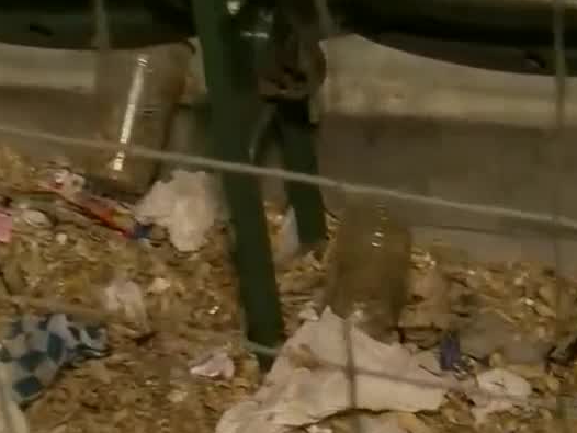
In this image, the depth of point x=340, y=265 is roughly 6.9 ft.
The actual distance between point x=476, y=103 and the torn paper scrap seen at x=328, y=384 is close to 1.0 ft.
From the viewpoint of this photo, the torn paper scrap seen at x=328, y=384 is 6.5 ft away.
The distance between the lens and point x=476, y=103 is 6.6 ft.
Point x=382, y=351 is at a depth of 6.6 ft.
